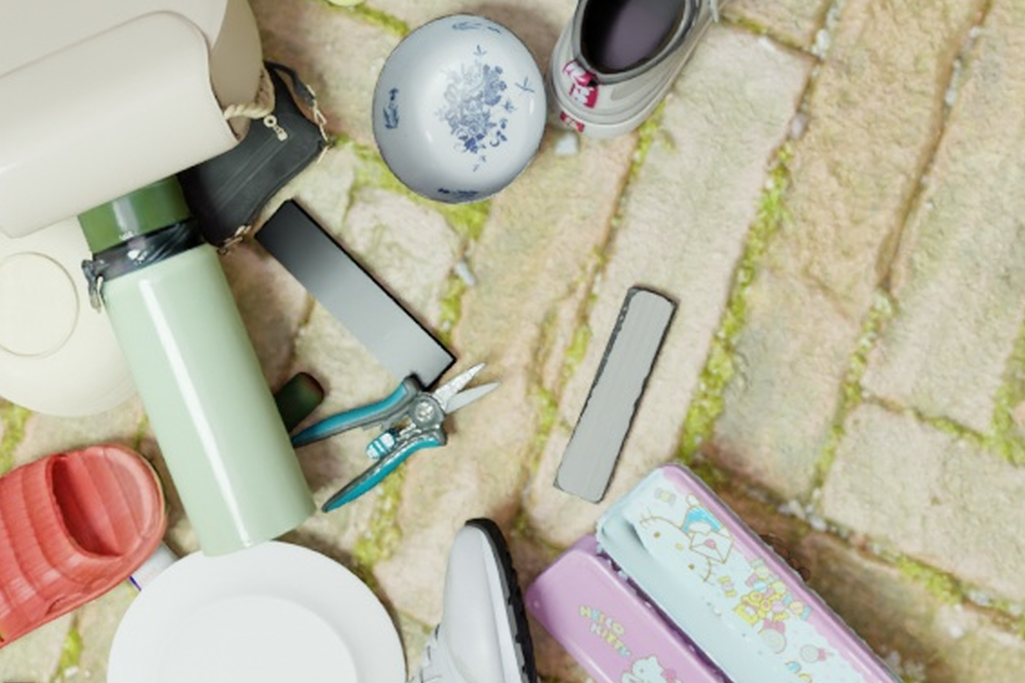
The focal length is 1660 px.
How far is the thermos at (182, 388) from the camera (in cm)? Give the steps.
Edge pixels: (121, 195), (262, 543)
True span across the view: about 22.8 cm
Apparent span = sqrt((262 - 121)^2 + (543 - 195)^2) = 375 px
Depth = focal length * true span / apparent span = 1660 * 22.8 / 375 = 100.9 cm
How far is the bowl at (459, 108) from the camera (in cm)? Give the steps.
Edge pixels: (459, 13), (459, 203)
True span across the view: about 11.7 cm
Apparent span = 203 - 13 = 190 px
Depth = focal length * true span / apparent span = 1660 * 11.7 / 190 = 102.2 cm
